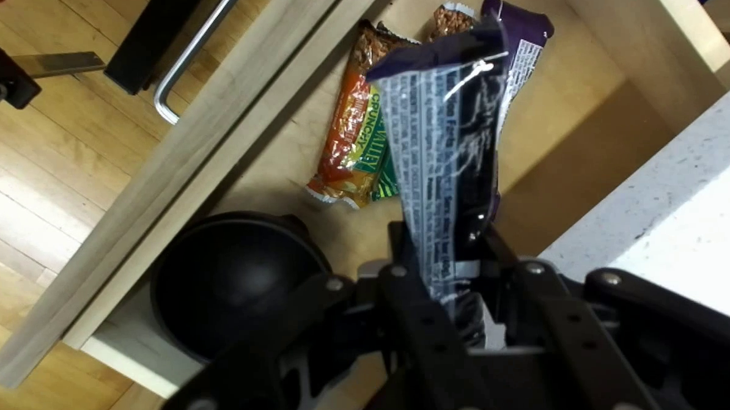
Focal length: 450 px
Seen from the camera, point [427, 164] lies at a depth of five inches.
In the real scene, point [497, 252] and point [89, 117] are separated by forty-three inches, point to point.
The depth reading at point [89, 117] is thirty-nine inches.
